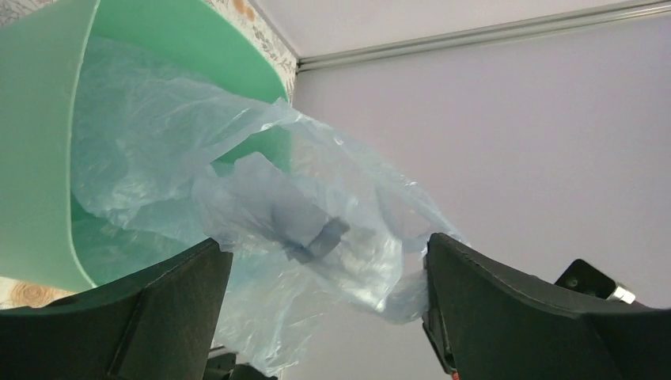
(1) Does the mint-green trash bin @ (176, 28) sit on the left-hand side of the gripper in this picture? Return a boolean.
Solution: True
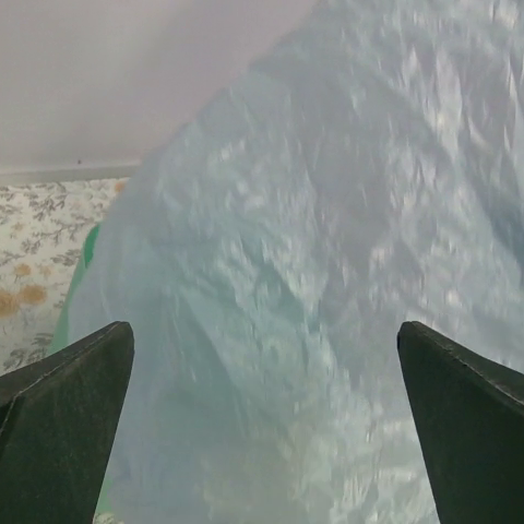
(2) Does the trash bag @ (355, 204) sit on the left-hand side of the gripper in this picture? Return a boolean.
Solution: False
